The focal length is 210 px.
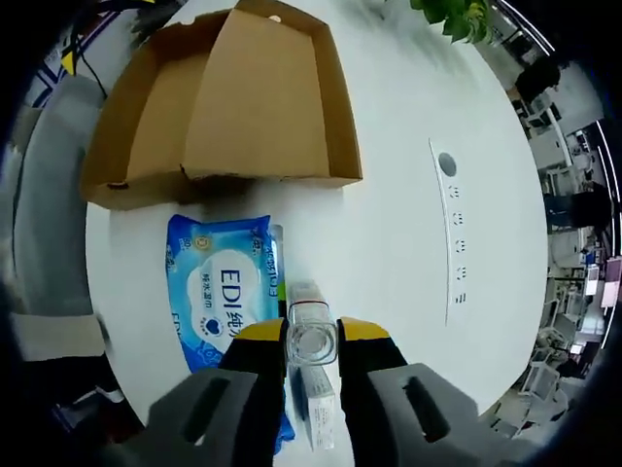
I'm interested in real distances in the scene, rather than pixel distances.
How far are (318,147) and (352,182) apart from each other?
0.199 ft

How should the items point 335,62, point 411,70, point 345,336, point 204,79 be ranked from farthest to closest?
point 411,70 > point 335,62 > point 204,79 > point 345,336

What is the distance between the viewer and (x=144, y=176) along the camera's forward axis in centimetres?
11.9

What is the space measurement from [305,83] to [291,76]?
2.3 centimetres

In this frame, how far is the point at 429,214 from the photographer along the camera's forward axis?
0.249 metres

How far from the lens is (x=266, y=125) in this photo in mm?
178

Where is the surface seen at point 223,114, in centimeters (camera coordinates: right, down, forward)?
(-7.8, -10.2, 14.7)

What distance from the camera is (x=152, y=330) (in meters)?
0.183

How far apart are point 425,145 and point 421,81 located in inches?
6.69

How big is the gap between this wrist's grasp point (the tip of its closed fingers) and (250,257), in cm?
8.8

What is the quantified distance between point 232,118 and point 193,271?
14.6 cm

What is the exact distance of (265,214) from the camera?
0.719 feet

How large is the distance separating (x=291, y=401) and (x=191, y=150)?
0.995 feet

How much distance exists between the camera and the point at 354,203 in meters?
0.234

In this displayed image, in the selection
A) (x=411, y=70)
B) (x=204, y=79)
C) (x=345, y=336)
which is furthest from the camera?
(x=411, y=70)

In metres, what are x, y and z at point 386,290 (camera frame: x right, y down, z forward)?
(0.090, 0.074, 0.230)

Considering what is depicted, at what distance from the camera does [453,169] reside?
0.868 feet

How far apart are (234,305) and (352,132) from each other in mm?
208

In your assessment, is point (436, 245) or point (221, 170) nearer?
point (221, 170)

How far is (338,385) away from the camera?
0.691ft

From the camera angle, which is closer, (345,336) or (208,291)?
(345,336)

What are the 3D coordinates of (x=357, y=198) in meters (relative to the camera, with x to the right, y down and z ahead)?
(0.053, -0.036, 0.235)

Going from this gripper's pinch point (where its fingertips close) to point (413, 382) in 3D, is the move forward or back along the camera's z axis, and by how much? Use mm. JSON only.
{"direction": "back", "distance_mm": 82}

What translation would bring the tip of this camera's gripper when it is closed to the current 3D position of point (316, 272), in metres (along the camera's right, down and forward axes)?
(-0.007, -0.008, 0.093)

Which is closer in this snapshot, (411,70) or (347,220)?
(347,220)

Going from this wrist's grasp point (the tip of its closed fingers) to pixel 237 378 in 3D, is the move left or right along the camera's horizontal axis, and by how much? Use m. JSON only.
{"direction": "left", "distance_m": 0.036}

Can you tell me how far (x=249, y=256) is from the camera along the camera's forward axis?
177 millimetres
